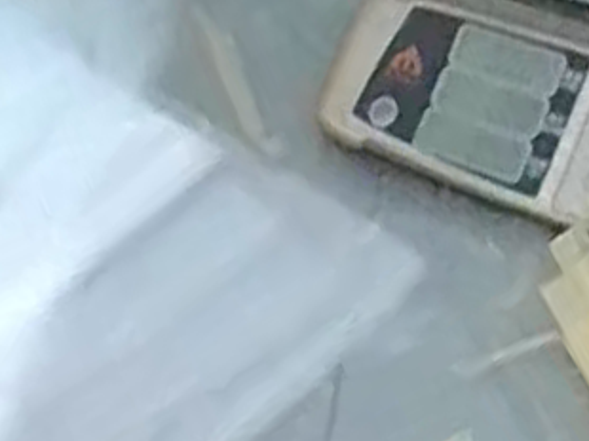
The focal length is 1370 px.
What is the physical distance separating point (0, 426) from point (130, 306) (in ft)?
0.348

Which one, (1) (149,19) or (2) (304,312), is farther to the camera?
(1) (149,19)

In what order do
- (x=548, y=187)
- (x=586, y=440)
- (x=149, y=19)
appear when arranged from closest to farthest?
(x=586, y=440), (x=548, y=187), (x=149, y=19)

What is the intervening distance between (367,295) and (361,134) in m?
0.117

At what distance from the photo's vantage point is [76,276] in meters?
0.861

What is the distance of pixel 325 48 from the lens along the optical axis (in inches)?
36.83

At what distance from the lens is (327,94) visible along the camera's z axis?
2.964 feet

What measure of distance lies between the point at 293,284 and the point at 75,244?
143 mm

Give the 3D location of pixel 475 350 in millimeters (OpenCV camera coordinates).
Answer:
(107, 76, 803)

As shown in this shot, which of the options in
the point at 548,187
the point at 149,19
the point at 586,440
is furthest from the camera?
the point at 149,19

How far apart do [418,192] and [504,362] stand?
5.37 inches

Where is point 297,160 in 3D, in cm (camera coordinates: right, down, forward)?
(0.2, -3.9, 90.0)

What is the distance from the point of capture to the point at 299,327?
0.827m

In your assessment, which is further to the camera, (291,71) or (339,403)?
(291,71)

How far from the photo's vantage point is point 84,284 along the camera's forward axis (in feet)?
2.816

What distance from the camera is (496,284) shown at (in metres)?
0.829

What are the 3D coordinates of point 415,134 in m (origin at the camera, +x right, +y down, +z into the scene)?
(0.078, -0.056, 0.881)

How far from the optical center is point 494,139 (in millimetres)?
863

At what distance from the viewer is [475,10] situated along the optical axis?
88.9 cm

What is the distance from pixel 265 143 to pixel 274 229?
66 mm

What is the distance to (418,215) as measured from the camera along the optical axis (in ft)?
2.851

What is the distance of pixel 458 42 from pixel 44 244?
0.970 ft

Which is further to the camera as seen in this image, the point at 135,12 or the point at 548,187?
the point at 135,12
